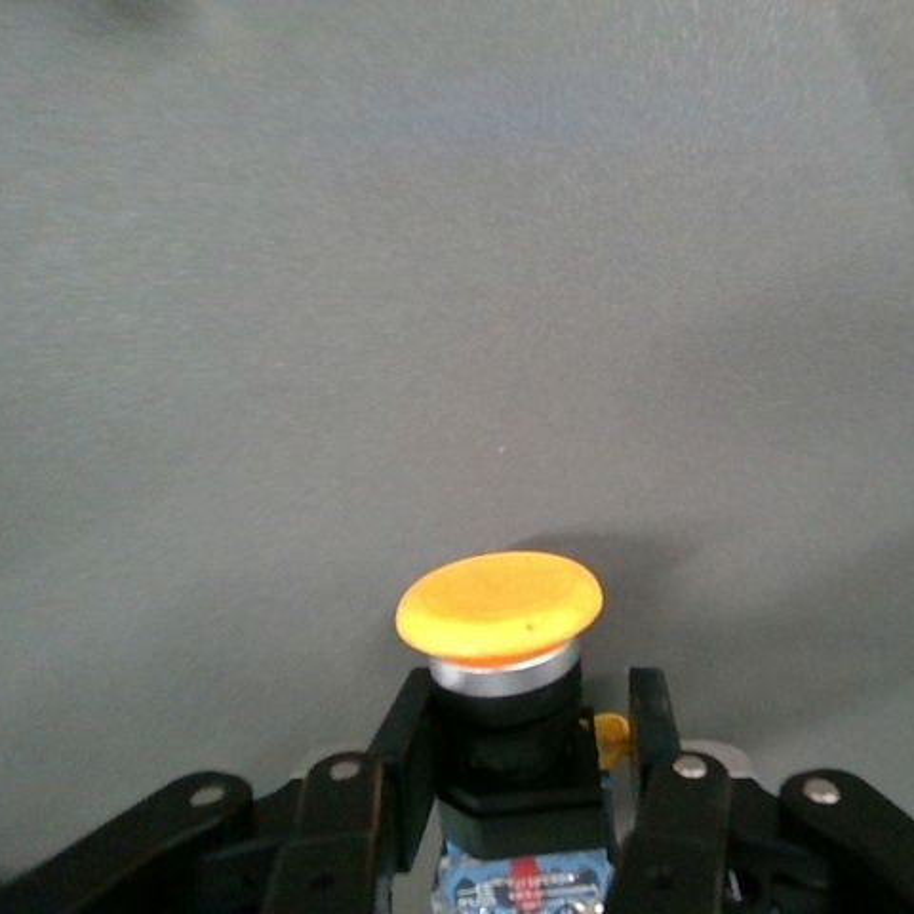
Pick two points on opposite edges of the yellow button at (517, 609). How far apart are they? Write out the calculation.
Actual size ~ 3.8 cm
Opposite edges: (398, 609), (598, 609)
Apparent size = 598 - 398 = 200 px
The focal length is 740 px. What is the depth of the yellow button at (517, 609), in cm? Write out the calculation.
Distance = focal length * actual size / apparent size = 740 * 3.8 / 200 = 14.1 cm
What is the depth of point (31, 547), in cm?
17.3
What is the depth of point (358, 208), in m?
0.159
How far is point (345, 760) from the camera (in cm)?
11.9
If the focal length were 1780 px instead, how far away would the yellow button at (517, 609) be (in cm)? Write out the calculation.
Distance = focal length * actual size / apparent size = 1780 * 3.8 / 200 = 33.8 cm
